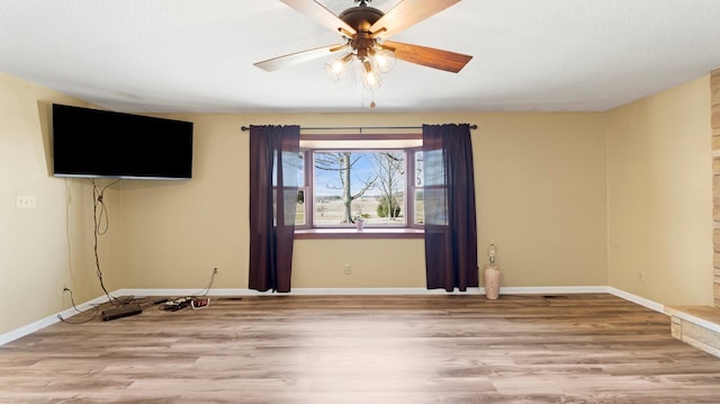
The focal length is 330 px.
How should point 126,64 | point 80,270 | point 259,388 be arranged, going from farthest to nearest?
point 80,270 → point 126,64 → point 259,388

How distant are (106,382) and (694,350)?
424 centimetres

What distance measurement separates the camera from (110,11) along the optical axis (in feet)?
6.16

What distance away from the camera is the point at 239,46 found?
2326mm

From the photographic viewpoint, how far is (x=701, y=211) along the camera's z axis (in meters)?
2.98

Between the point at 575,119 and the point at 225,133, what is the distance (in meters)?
4.31

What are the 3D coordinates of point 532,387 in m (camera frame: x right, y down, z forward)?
(1.09, 1.17, 2.06)

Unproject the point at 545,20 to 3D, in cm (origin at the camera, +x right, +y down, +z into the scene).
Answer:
(113, -111, 200)

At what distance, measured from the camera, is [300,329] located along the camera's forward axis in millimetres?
2990

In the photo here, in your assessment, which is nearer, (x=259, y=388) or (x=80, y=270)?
(x=259, y=388)

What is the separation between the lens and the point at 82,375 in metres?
2.24

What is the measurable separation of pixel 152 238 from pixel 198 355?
7.03ft

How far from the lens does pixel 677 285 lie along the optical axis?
10.5ft

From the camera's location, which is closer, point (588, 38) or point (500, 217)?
point (588, 38)

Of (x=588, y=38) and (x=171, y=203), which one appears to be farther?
(x=171, y=203)

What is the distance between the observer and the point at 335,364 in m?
2.37

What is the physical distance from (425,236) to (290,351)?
6.90 ft

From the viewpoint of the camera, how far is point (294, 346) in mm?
2654

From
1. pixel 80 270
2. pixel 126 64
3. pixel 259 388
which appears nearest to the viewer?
pixel 259 388

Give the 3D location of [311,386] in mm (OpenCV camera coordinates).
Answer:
(-314, 1184, 2100)

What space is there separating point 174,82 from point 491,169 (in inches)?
139

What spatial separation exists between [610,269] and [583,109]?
1972 mm

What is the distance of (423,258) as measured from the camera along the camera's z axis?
4.07 metres
